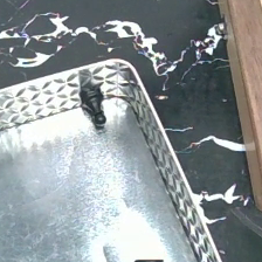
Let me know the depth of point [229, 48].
38.1 centimeters
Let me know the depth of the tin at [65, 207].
32.3 centimeters
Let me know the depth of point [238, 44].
36.5 centimeters
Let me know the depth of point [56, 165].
33.7 centimeters
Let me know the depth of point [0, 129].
34.6 centimeters
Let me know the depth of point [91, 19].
40.1 centimeters
